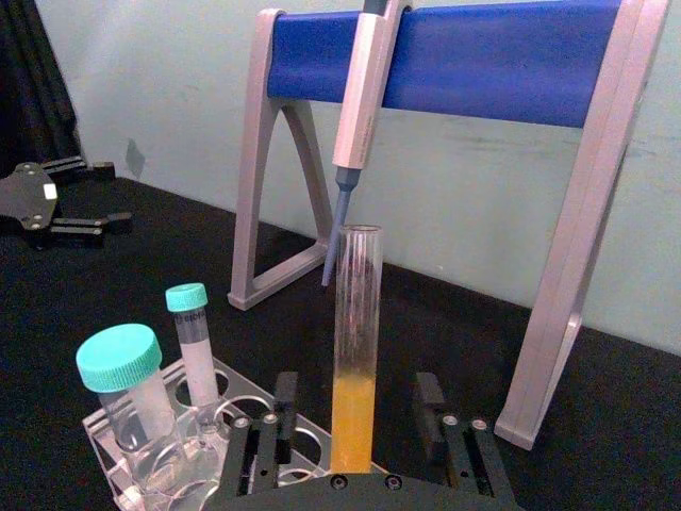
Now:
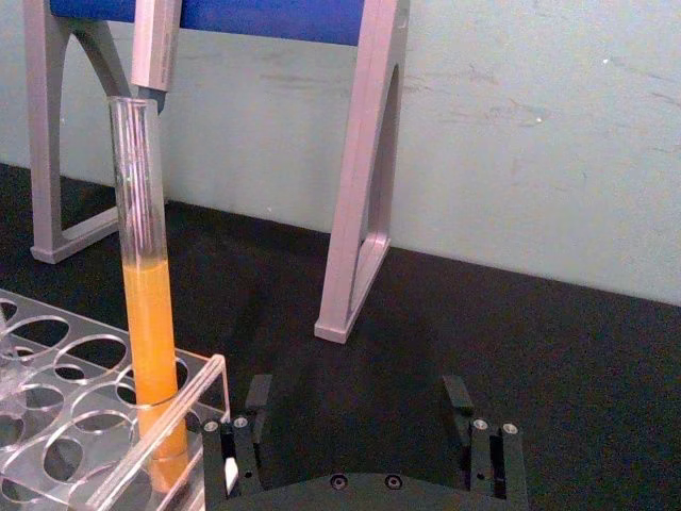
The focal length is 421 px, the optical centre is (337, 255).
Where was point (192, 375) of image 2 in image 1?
hidden
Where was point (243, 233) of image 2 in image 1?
[413, 293]
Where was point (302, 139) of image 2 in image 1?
[485, 201]
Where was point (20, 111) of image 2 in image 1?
[226, 162]
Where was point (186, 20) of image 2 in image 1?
[388, 100]
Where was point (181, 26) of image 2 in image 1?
[382, 106]
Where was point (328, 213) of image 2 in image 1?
[507, 281]
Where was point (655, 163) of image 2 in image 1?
out of view
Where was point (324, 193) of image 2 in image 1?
[503, 257]
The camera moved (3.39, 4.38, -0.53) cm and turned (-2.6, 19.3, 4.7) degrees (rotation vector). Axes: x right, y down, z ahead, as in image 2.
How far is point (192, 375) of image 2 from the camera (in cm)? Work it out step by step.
Same point in image 1: hidden, so can't triangulate
Depth ≈ 20.3 cm
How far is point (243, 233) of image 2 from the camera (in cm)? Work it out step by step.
Same point in image 1: (413, 293)
Lens distortion: small
Corrected for the turn = (413, 293) rotated by (2.6, -19.3, -4.7) degrees = (272, 273)
Parallax in y = 273 - 233 = 40 px
Pixels from centre = 273 - 255 = 18 px
Depth = (focal length * move down - pixels from centre * move ahead) / parallax = (421 * 4.38 - 18 * (-0.53)) / 40 = (1843.98 - (-9.54)) / 40 = 1853.52 / 40 = 46.3 cm
